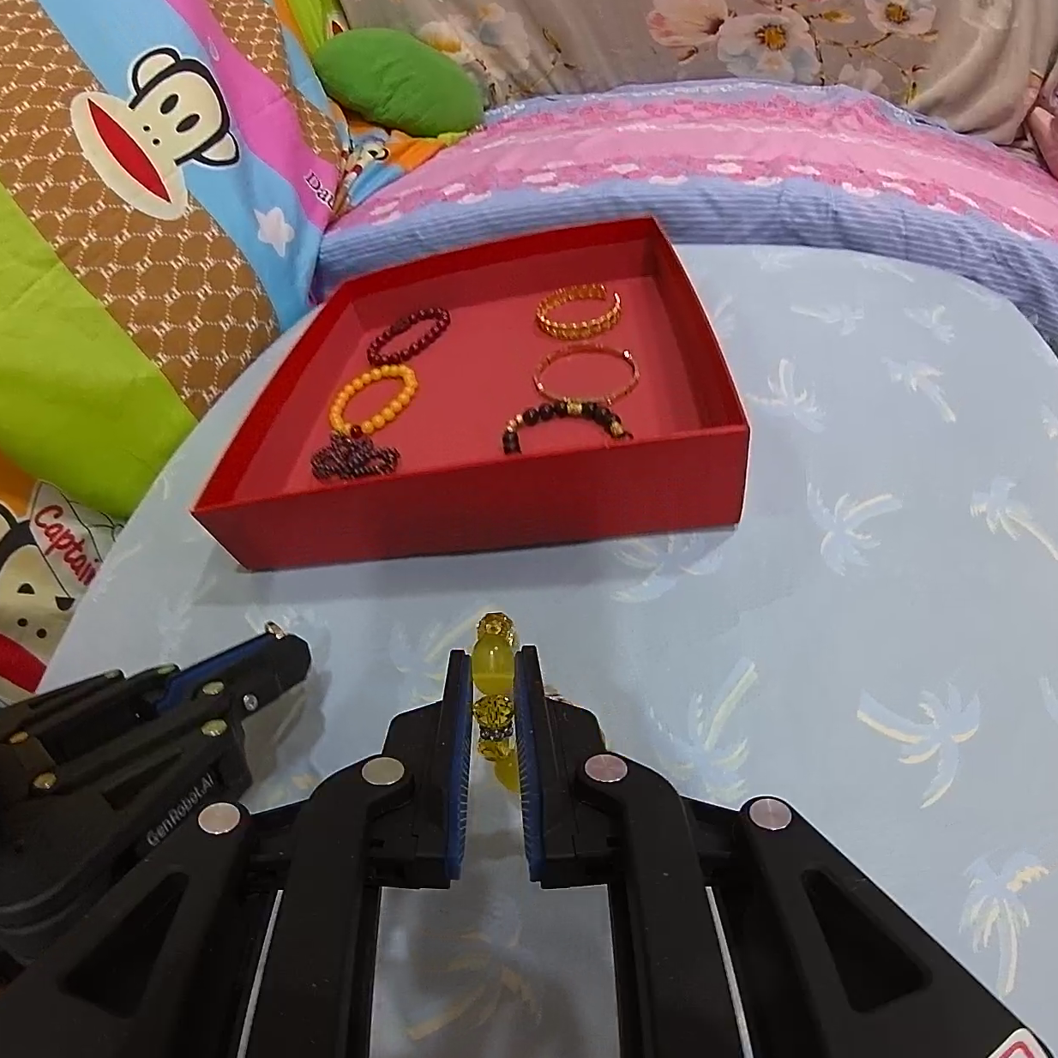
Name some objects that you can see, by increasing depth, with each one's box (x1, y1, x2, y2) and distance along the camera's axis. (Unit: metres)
red box: [193, 219, 749, 569]; 0.191 m
black bead bracelet: [502, 400, 632, 455]; 0.246 m
black bead bracelet: [311, 433, 400, 481]; 0.283 m
gold bracelet: [536, 284, 622, 340]; 0.303 m

